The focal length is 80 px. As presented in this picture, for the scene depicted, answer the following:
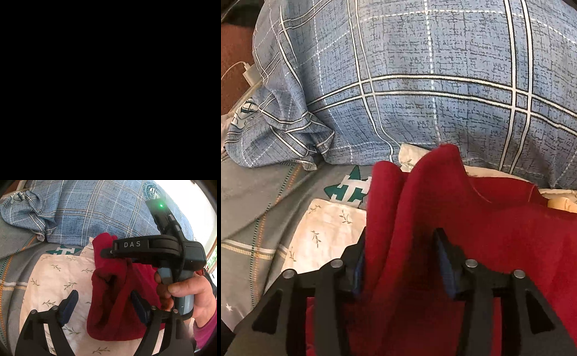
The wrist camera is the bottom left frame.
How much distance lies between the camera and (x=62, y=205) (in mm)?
175

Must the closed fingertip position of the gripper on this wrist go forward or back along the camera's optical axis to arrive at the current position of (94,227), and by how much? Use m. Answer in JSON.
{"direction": "forward", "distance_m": 0.098}

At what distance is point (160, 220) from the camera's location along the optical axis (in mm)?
74

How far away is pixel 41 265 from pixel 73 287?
0.300ft

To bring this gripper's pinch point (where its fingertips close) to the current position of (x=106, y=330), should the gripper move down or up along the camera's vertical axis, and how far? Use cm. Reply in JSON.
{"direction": "down", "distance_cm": 4.9}

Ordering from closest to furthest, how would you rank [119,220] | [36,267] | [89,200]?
[36,267] → [89,200] → [119,220]

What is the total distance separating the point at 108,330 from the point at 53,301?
0.297 ft

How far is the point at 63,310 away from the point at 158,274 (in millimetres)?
126

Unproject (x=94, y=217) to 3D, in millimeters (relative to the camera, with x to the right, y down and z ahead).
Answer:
(-29, -152, 213)

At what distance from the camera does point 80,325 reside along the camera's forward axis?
0.305 feet

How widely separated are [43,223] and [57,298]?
0.678 feet

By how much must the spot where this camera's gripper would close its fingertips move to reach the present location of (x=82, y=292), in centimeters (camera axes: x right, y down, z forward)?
(-3.6, 0.5, 0.5)

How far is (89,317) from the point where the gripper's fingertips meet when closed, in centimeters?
4.9

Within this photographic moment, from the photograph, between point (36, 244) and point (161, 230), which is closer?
point (161, 230)

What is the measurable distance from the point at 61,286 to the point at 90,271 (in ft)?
0.227

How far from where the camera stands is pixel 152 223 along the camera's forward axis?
263 millimetres

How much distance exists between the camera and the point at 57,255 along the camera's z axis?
0.598ft

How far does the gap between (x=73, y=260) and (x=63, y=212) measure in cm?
15.9

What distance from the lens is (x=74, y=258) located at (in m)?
0.189

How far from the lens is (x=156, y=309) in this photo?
0.063 m

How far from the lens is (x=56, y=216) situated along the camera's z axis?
18.8 cm

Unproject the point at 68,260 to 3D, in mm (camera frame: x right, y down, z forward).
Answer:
(-81, -19, 178)

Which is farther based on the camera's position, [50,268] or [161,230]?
[50,268]

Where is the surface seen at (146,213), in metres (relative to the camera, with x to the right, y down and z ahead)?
(0.165, -0.215, 0.241)

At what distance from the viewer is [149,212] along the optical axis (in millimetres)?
240

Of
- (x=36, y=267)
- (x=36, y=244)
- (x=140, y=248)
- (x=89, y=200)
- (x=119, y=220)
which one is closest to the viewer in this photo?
(x=140, y=248)

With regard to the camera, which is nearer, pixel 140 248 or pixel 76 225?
pixel 140 248
